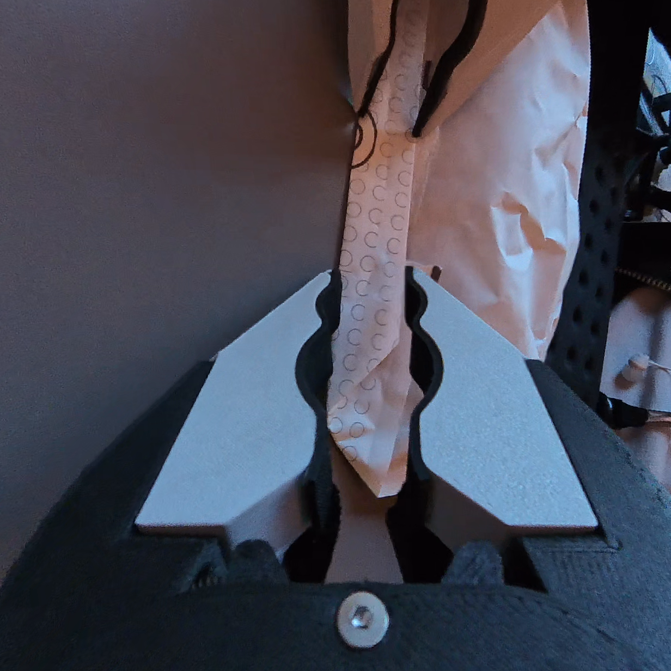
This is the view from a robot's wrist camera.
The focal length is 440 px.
> Along the viewing direction, how far away is the grey table seen at (107, 74)?
around 113 millimetres
> What distance is the crumpled white paper bag seen at (492, 198) from the camera at?
around 154 millimetres
> Can you tell how far point (2, 459) is from the camera?
around 107 millimetres
> What distance separates point (418, 66) from the camera?
around 161 millimetres
> Compute the norm of the vector from the crumpled white paper bag seen at (492, 198) to the grey table seen at (107, 74).
around 123 millimetres
> I want to know how far point (203, 666) is from the camera.
around 50 millimetres
> What's the length of the vector from point (418, 66) to point (432, 241)?
around 68 millimetres
